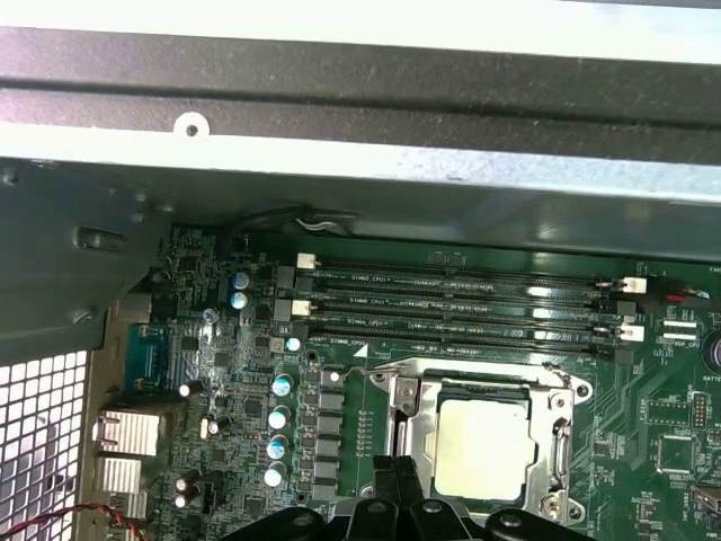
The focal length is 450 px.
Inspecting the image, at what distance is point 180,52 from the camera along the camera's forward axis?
6.2cm

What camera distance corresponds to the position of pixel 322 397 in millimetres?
201

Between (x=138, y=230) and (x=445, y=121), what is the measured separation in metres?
0.126

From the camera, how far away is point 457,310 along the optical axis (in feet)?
0.677

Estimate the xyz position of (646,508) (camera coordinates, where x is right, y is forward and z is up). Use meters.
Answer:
(0.131, 0.202, -0.107)

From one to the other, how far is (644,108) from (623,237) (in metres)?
0.113

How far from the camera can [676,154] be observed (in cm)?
6.1

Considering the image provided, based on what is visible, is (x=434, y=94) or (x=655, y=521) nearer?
(x=434, y=94)

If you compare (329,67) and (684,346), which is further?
(684,346)

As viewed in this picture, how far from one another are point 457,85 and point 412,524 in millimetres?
83

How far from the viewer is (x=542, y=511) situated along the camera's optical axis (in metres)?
0.198

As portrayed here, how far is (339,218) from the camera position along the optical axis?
0.603ft

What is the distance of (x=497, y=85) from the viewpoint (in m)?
0.060

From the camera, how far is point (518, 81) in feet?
0.198

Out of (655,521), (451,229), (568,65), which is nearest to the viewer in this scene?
(568,65)

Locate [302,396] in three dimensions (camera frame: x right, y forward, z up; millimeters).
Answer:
(-27, 208, -56)

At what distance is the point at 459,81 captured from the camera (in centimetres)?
6.1

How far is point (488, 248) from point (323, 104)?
0.527ft

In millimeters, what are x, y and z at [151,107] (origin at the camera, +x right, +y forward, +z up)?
(-30, 63, 24)

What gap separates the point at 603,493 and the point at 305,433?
0.140 m

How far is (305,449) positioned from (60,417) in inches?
3.93

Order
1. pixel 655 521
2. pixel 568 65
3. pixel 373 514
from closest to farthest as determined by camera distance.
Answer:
pixel 568 65, pixel 373 514, pixel 655 521

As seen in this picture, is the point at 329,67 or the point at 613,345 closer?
the point at 329,67
